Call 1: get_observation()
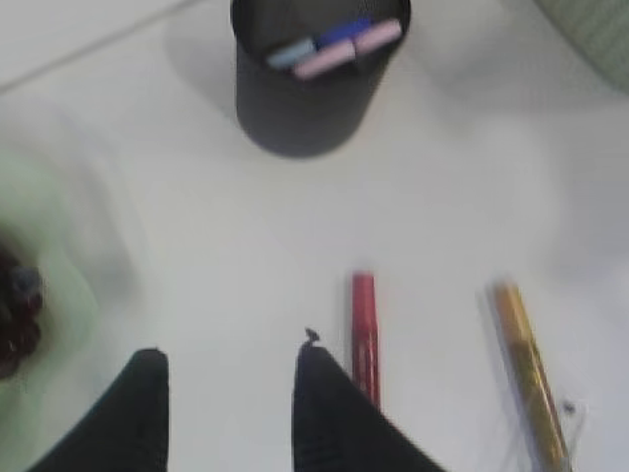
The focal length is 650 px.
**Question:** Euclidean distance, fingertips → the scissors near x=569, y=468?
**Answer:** Something like 28.6 cm.

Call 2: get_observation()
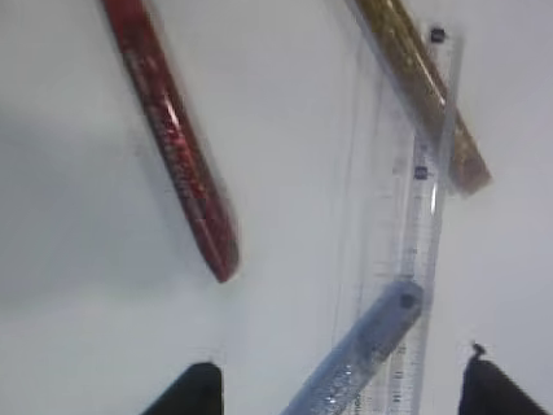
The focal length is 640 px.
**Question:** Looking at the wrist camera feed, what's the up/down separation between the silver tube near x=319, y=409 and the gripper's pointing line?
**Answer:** About 8.4 cm down.

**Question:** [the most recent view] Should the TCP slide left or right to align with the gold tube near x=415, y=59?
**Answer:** Right for the gold tube near x=415, y=59.

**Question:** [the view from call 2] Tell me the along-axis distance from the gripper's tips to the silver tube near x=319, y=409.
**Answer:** 11.5 cm more.

